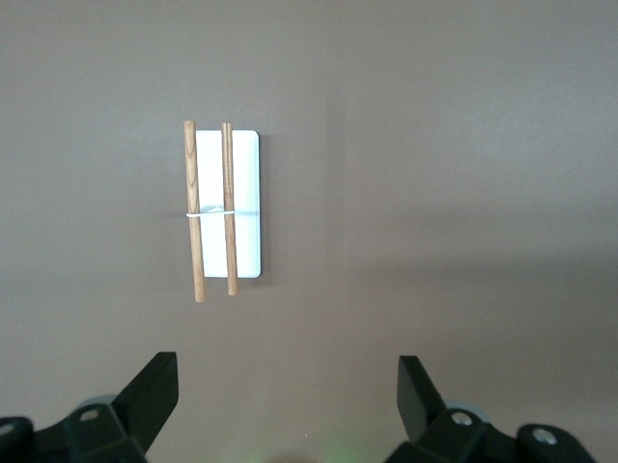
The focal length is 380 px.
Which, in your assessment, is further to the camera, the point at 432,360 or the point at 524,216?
the point at 432,360

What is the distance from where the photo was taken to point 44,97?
0.59 meters

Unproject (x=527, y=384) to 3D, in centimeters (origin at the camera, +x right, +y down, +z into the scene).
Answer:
(37.9, 26.2, 65.3)

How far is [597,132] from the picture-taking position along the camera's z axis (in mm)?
579

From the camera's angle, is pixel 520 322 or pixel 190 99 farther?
pixel 520 322

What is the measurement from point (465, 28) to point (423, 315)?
1.506ft

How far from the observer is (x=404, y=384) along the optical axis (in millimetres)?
145

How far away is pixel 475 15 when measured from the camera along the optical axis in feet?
1.83

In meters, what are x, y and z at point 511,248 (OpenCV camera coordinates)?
(0.328, 0.021, 0.613)

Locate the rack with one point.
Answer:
(229,183)

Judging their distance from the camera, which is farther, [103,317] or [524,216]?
[103,317]

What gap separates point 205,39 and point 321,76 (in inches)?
7.41

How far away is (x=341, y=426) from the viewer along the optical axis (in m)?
0.68

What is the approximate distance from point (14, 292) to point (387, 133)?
69.7 centimetres

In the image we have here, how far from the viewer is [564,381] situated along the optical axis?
64.9 centimetres

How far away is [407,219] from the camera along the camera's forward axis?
2.005ft

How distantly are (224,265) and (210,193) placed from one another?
12.2 cm

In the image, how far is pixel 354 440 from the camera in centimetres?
68.1
